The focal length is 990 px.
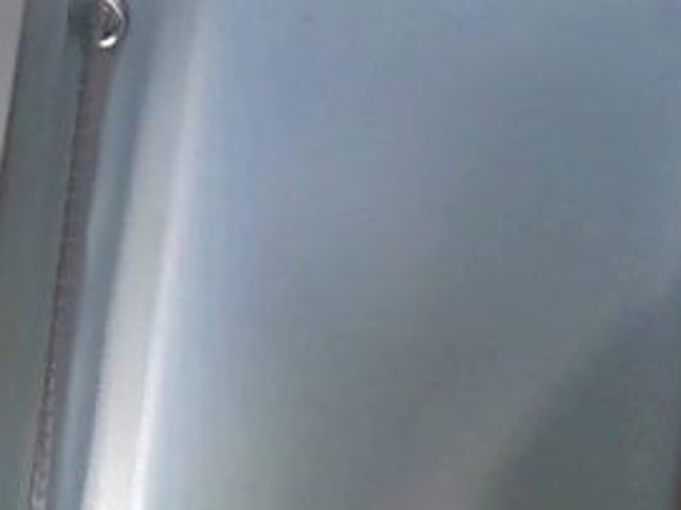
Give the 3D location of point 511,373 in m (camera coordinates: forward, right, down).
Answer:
(0.097, 0.017, 0.011)

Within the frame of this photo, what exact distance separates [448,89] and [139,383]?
0.046 meters

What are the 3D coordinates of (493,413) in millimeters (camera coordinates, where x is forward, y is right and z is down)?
(98, 15, 15)

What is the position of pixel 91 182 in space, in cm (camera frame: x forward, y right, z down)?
(10.9, -2.8, -0.8)

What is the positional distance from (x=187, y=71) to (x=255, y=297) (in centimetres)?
2.4

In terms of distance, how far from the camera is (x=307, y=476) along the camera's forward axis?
0.340 feet

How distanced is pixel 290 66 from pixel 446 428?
0.128ft

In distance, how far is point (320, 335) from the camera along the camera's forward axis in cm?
10.1

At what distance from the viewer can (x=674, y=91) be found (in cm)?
8.9

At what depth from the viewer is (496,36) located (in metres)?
0.092

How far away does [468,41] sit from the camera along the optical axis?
93 millimetres

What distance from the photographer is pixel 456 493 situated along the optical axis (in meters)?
0.100

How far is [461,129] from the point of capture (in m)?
0.094

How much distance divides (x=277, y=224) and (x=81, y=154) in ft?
0.083

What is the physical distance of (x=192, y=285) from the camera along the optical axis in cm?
10.5

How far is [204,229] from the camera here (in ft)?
0.339

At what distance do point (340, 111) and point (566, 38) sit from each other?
23mm
